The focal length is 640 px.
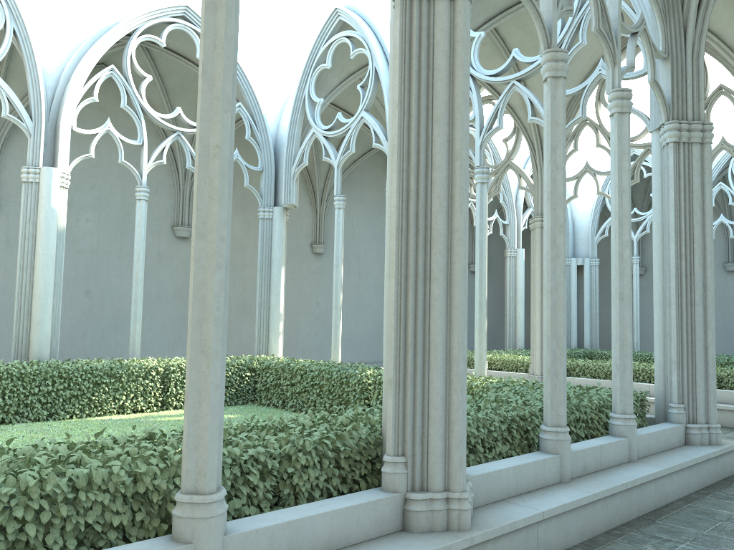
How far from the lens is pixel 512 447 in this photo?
5569 millimetres

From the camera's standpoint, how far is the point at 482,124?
9.81 metres

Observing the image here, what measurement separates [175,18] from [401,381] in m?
10.7

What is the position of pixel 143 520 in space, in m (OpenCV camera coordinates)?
(-1.20, 1.32, 3.42)

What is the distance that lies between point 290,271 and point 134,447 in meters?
15.6

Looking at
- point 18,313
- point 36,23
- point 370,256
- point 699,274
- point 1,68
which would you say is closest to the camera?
point 699,274

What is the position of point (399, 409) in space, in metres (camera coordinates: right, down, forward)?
(0.21, 0.86, 4.04)

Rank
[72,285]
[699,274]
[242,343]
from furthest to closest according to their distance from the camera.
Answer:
1. [242,343]
2. [72,285]
3. [699,274]

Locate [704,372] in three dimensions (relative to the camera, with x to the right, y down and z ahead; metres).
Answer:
(3.85, 1.11, 7.23)

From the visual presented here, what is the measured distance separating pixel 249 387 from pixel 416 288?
8.41m

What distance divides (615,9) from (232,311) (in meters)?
13.3

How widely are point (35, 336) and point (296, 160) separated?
590 cm

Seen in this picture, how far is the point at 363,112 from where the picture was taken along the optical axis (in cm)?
1169

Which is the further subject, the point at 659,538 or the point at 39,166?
the point at 39,166

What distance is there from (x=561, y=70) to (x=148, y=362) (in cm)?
812

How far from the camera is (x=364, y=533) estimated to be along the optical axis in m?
3.73

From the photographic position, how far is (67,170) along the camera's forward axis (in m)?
10.8

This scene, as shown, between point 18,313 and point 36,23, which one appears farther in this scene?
point 36,23

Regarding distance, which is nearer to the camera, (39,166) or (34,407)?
(34,407)

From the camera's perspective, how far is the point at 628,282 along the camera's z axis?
6.30m

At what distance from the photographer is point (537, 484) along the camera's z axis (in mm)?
5021

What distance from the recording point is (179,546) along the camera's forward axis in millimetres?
2941

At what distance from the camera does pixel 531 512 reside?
14.4ft
